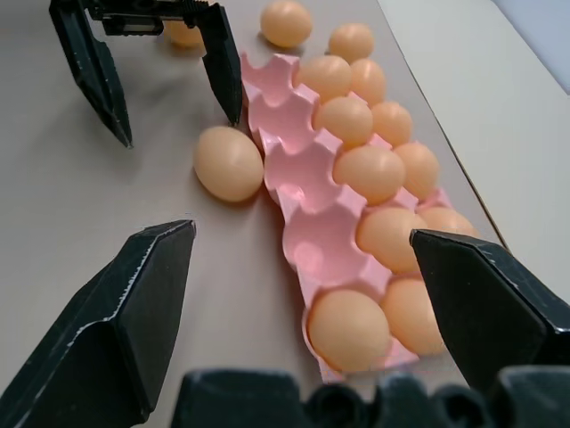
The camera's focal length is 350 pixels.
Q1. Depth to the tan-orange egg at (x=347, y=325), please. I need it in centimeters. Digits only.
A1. 16.0

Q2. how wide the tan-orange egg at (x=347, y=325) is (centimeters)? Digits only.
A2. 3.8

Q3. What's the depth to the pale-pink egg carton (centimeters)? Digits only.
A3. 19.7

